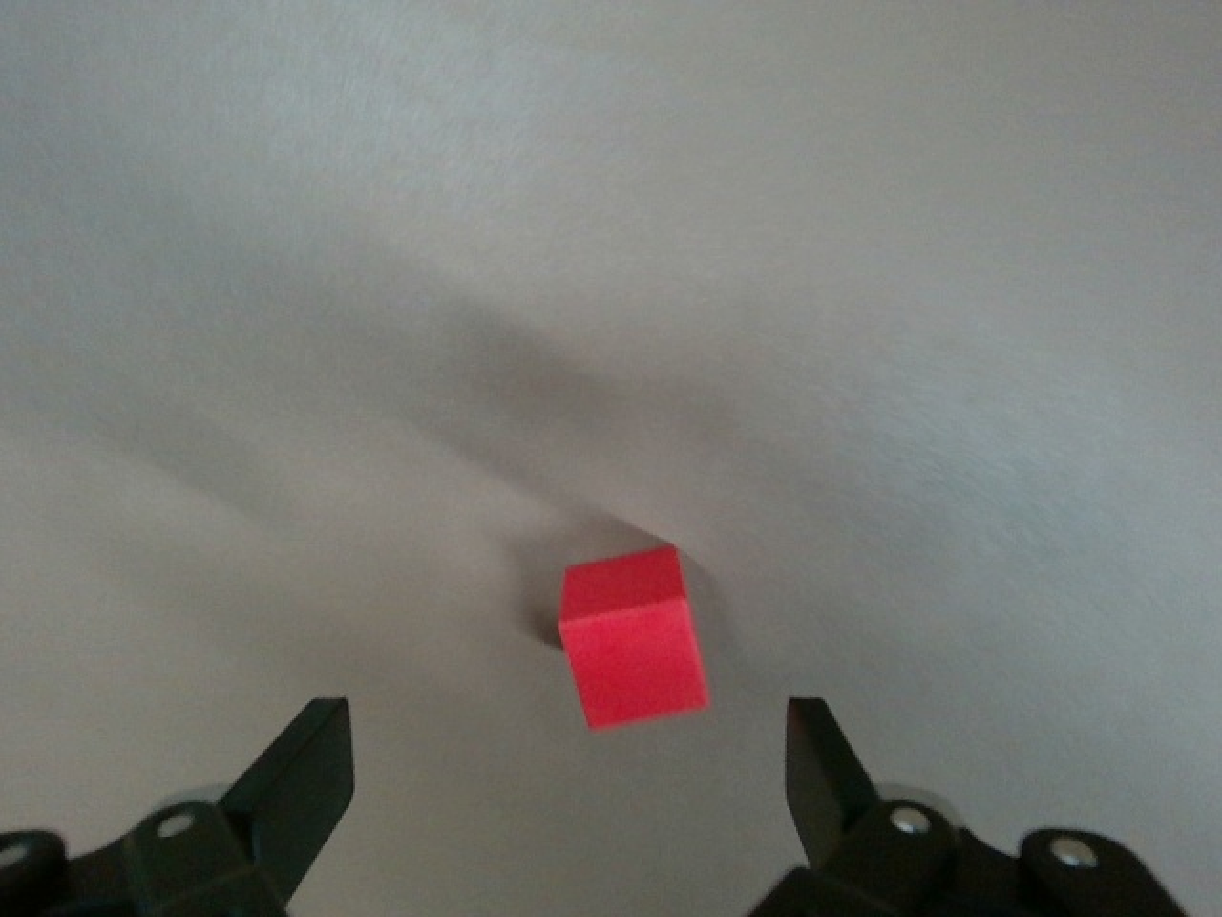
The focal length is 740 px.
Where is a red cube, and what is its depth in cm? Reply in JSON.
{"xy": [625, 612], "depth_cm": 18.0}
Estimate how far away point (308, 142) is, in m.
0.173
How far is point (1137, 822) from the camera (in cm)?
22.7
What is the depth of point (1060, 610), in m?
0.207
